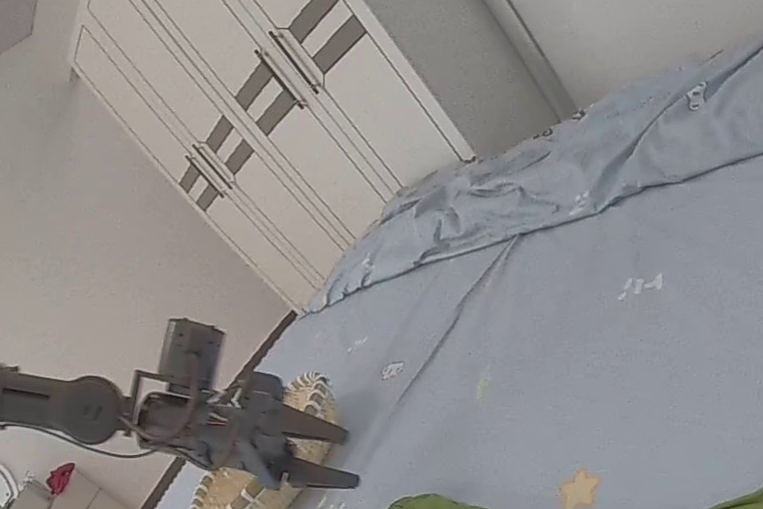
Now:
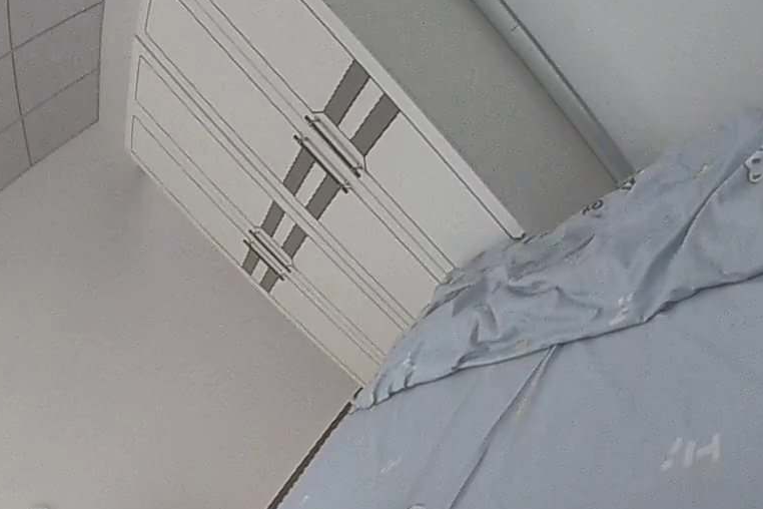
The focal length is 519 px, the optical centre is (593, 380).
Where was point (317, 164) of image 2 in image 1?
[275, 80]
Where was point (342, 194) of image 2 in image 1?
[297, 111]
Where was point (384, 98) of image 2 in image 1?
[352, 19]
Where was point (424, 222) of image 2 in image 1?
[377, 142]
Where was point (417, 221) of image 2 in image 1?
[370, 141]
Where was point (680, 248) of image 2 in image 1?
[630, 157]
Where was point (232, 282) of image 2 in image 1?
[167, 199]
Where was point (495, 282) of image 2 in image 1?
[455, 189]
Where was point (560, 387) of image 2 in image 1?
[524, 263]
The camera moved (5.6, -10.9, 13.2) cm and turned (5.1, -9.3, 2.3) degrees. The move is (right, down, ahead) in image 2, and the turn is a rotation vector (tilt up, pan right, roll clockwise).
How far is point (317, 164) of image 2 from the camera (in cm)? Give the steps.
Same point in image 1: (275, 80)
Lens distortion: too large to triangulate
Depth by eye ~ 144.1 cm
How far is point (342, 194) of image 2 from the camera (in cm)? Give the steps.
Same point in image 1: (297, 111)
Lens distortion: too large to triangulate
Depth by eye ~ 150.4 cm
